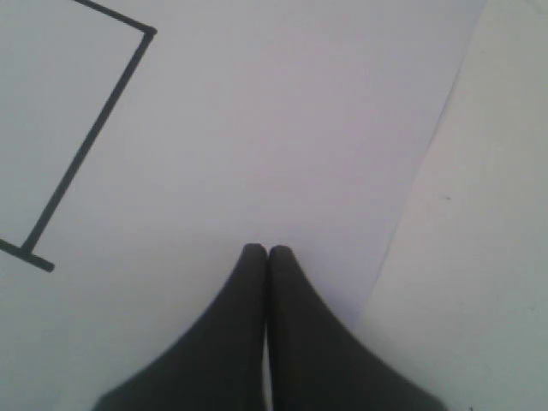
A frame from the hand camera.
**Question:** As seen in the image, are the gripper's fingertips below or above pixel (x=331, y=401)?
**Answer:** above

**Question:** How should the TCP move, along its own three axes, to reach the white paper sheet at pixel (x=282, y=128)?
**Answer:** 4 mm to the right; 41 mm up; 39 mm forward

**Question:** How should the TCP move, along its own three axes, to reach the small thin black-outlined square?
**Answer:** 72 mm to the left; 46 mm up; 40 mm forward

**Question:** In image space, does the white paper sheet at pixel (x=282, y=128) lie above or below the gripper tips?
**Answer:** above

